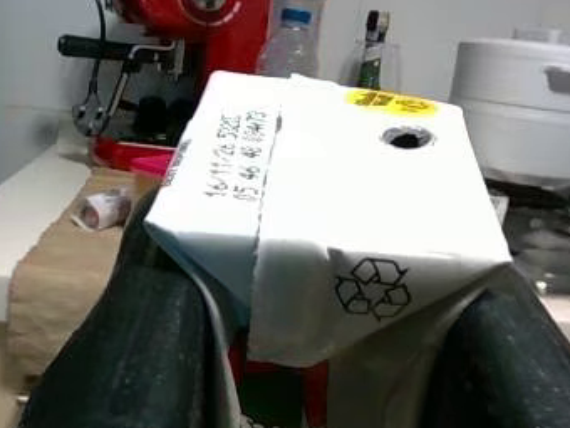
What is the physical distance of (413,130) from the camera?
3.54 inches

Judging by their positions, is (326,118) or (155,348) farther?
(326,118)

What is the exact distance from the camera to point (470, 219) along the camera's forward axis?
7.2 centimetres

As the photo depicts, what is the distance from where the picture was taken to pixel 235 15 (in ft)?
2.567

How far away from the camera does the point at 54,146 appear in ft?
3.060

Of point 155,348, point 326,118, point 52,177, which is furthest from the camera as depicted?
point 52,177

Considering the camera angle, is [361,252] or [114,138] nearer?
[361,252]

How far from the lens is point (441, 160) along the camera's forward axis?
0.270ft

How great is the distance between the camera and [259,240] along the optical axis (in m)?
0.067

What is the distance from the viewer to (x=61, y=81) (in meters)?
0.971

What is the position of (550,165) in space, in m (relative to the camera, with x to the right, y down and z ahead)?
(0.326, -0.060, 0.852)

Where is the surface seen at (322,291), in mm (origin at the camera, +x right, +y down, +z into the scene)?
(4, 8, 69)

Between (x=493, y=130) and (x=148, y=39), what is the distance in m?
0.484

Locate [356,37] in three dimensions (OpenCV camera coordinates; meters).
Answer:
(0.107, -0.264, 1.015)

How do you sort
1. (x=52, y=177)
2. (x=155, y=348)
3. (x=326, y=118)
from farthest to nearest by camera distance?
1. (x=52, y=177)
2. (x=326, y=118)
3. (x=155, y=348)

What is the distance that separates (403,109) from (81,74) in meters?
0.952

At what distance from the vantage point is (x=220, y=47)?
2.601ft

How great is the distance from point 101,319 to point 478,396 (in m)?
0.035

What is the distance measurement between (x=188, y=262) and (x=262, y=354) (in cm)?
1.3

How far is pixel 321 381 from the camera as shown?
76 millimetres

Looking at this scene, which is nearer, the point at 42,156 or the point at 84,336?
the point at 84,336
